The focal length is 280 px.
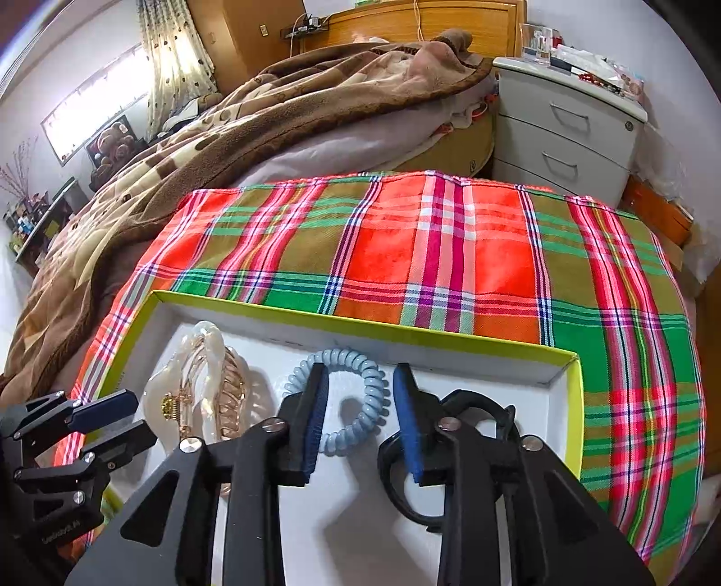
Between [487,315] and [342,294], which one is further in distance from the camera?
[342,294]

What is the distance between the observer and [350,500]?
107 millimetres

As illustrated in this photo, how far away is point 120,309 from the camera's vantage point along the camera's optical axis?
8.75 inches

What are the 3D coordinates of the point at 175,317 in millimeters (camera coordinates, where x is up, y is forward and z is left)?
(-12, 193, 151)

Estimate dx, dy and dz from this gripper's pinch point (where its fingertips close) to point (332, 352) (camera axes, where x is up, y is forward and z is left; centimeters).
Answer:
(1.0, 1.7, 1.5)

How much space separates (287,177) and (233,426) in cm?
39.1

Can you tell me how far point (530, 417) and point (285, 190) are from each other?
0.287m

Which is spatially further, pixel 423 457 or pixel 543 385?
pixel 543 385

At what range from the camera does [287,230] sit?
0.715 feet

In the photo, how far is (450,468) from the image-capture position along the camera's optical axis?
0.064 metres

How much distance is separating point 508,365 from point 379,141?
45.5 centimetres

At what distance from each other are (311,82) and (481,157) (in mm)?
597

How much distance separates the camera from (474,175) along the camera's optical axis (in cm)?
67.1

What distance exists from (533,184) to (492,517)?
0.818 metres

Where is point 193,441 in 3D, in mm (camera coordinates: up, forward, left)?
(-42, 66, 50)

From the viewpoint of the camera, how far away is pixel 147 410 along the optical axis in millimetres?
101

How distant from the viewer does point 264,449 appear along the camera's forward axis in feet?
0.218

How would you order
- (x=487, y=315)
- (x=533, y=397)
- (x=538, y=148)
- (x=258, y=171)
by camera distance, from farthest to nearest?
(x=538, y=148) > (x=258, y=171) > (x=487, y=315) > (x=533, y=397)

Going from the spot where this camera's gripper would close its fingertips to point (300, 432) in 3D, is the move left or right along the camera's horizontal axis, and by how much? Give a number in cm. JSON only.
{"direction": "left", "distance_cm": 1.9}

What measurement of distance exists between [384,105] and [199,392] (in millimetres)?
506

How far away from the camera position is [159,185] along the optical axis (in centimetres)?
43.8

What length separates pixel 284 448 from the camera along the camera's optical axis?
0.072 metres

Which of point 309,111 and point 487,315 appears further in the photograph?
point 309,111

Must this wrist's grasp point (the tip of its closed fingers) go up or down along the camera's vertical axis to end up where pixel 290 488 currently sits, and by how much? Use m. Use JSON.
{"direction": "down", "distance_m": 0.056}

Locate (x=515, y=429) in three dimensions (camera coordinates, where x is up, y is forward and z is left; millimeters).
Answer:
(-54, 96, -67)

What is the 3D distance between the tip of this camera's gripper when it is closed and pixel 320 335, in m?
0.032

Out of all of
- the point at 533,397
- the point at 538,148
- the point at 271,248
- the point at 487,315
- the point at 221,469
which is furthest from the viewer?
the point at 538,148
